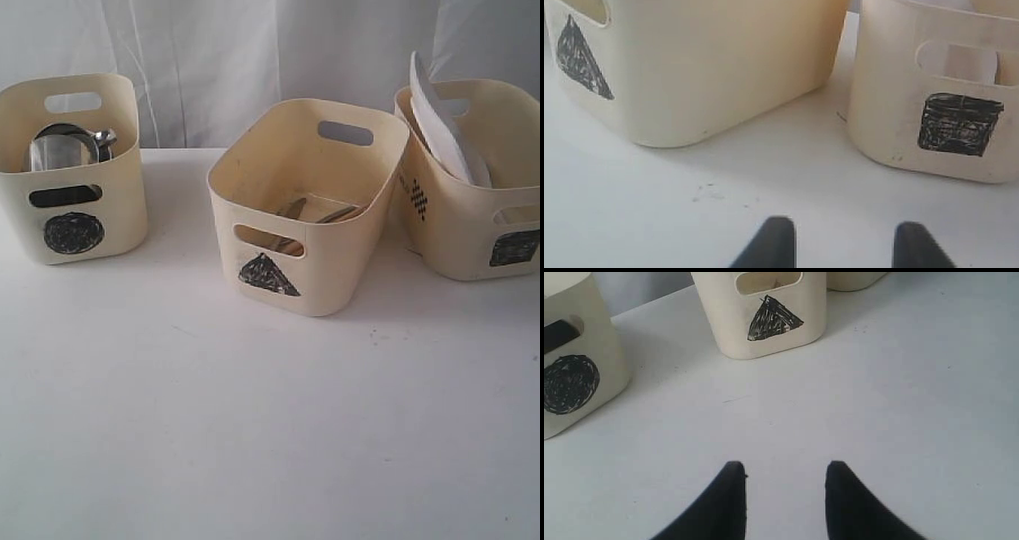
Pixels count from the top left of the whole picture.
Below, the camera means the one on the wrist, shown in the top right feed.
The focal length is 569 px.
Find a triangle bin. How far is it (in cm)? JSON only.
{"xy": [687, 13], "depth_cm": 37.4}
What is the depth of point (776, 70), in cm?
47.5
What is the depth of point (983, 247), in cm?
39.5
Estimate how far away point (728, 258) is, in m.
0.355
